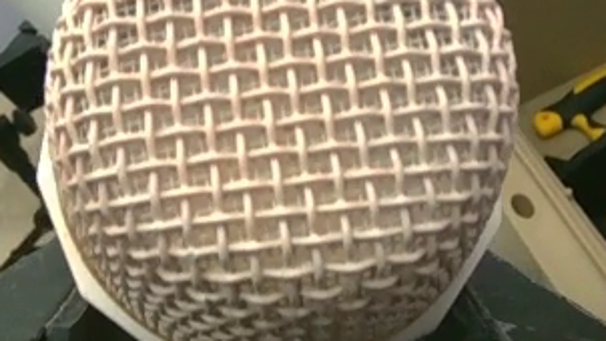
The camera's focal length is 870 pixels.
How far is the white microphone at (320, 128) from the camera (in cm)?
8.4
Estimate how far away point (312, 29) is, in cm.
8.2
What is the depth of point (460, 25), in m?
0.08
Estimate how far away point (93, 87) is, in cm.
8.3
